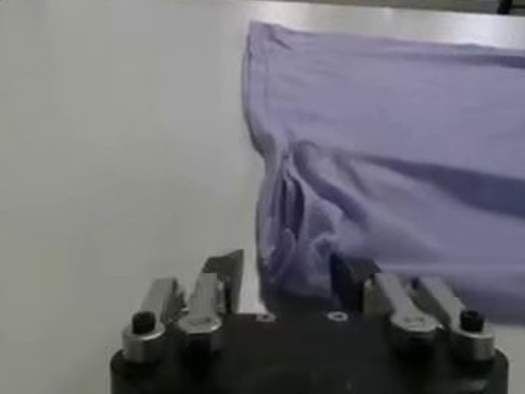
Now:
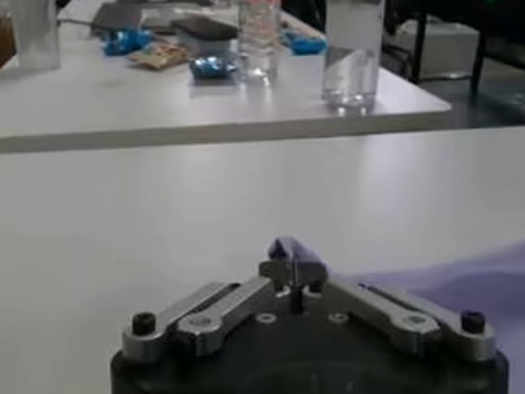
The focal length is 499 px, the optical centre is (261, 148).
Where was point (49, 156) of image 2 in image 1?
out of view
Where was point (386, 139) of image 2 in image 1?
[427, 13]
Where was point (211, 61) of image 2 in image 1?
out of view
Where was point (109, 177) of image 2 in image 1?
[179, 14]
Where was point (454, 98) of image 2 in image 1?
out of view
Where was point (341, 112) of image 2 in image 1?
out of view
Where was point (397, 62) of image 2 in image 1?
out of view
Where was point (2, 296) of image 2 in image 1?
[94, 71]
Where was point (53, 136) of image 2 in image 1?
out of view
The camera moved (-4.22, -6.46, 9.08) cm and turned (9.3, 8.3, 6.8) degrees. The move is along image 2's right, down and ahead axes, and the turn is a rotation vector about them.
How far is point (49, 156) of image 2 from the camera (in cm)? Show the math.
Same point in image 1: out of view, so can't triangulate
Estimated depth ≈ 45.6 cm
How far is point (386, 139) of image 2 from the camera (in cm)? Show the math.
Same point in image 1: (427, 13)
Lens distortion: small
Without the rotation = (427, 13) rotated by (-9.3, -8.3, -6.8) degrees = (335, 87)
Shift in y = 87 - 139 = -52 px
Pixels from centre = 87 - 148 = -61 px
Depth = (focal length · move down - pixels from centre · move ahead) / shift = (499 · (-6.46) - (-61) · 9.08) / (-52) = (-3223.54 - (-553.88)) / (-52) = -2669.66 / (-52) = 51.3 cm
